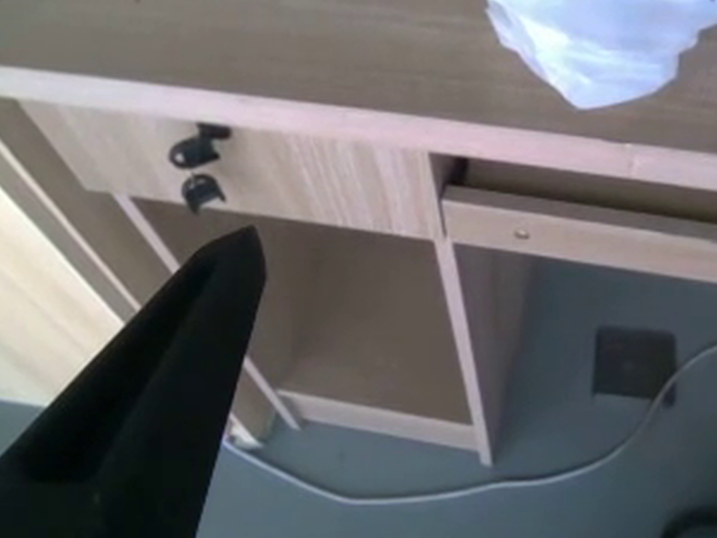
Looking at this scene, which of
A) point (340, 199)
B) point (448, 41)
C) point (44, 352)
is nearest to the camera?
point (448, 41)

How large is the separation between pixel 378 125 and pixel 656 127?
15.8 centimetres

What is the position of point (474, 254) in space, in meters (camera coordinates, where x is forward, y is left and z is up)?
(0.674, -0.102, 0.012)

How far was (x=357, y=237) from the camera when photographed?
1110mm

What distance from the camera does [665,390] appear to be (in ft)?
3.40

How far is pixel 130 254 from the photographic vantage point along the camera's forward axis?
2.502 feet

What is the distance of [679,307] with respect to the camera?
3.623 feet

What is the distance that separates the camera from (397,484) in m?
1.06

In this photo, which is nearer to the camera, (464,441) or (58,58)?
(58,58)

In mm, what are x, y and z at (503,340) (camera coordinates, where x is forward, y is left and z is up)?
(947, -180, -90)

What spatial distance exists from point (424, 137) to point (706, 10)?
0.17m

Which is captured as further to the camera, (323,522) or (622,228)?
(323,522)

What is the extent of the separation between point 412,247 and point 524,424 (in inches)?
11.60

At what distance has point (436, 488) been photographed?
1.05 meters

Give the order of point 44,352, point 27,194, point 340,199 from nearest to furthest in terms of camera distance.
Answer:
point 340,199, point 27,194, point 44,352

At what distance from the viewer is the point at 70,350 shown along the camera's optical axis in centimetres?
92.0

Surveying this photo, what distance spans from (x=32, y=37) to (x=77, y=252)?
0.23 meters

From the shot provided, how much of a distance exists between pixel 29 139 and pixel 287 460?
629 mm

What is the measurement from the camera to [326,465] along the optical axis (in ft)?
3.60

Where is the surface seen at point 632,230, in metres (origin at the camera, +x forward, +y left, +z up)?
(0.495, -0.182, 0.026)

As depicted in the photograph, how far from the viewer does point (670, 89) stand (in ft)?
1.38

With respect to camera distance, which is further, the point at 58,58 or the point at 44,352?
the point at 44,352

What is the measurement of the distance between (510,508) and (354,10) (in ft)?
2.41
